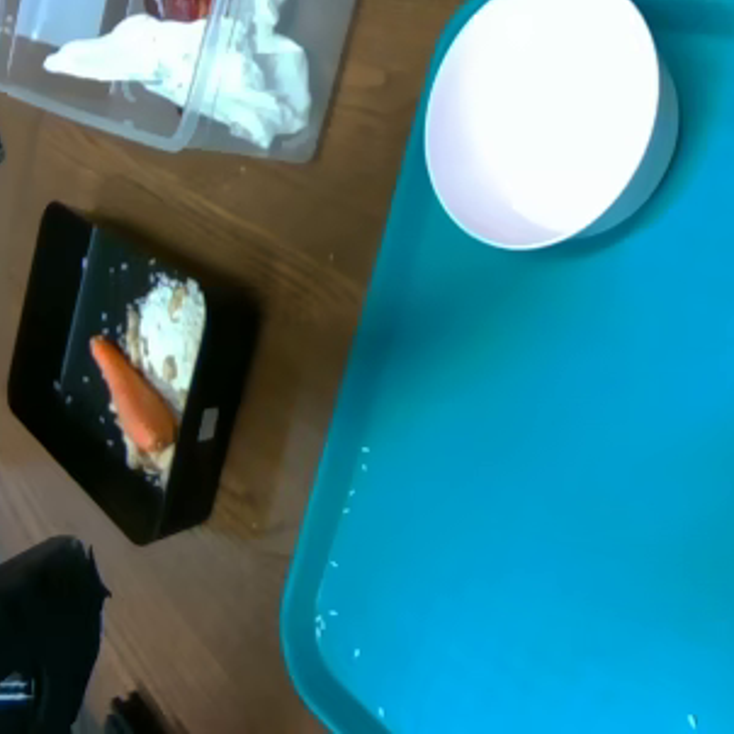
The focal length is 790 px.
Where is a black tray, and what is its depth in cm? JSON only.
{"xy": [81, 292], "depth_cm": 68.2}
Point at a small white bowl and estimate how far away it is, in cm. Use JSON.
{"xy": [552, 110], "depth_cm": 36.8}
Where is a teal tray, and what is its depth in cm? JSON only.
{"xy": [708, 394], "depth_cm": 32.6}
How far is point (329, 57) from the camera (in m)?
0.482
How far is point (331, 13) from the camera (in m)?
0.473
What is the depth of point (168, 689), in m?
0.560
